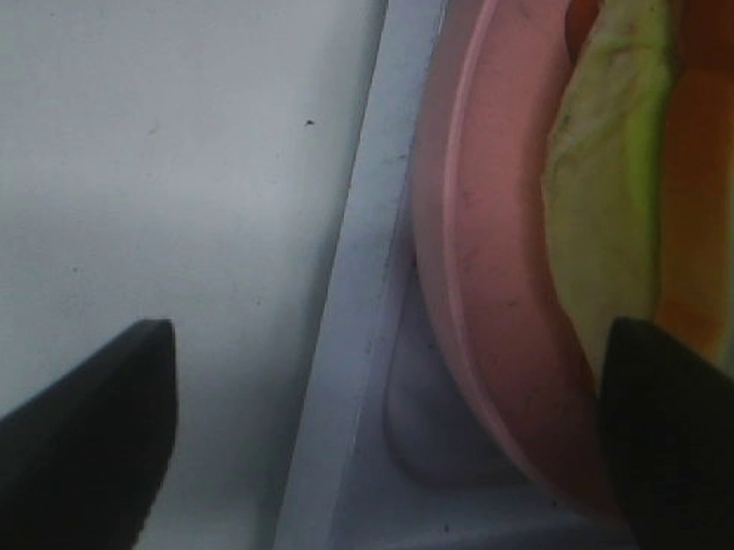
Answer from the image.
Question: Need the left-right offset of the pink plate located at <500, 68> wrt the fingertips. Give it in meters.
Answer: 0.029 to the right

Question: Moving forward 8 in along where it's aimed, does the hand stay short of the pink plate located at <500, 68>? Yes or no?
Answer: No.

